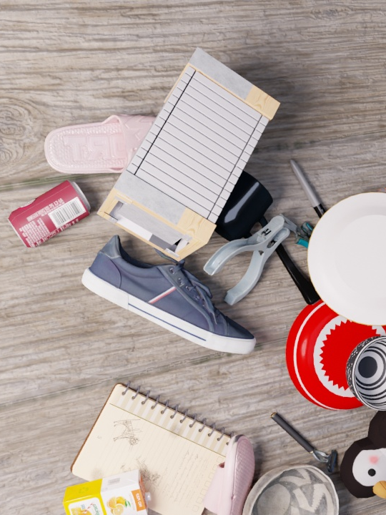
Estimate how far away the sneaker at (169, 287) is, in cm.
104.3
